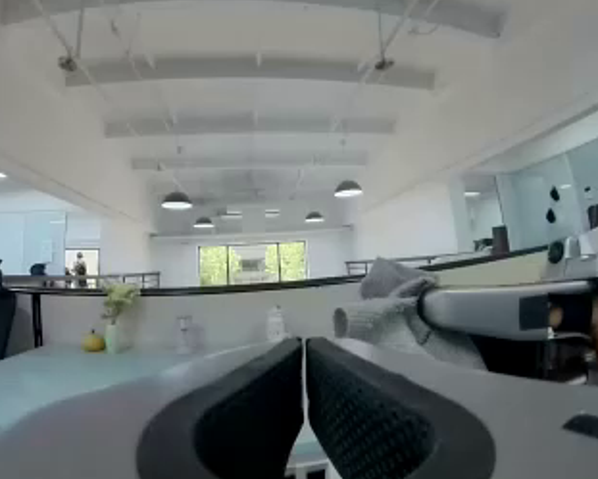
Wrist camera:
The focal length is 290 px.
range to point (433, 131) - 4.392 m
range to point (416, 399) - 0.069 m
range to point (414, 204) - 5.095 m
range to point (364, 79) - 3.608 m
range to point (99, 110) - 3.810 m
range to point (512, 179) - 4.560 m
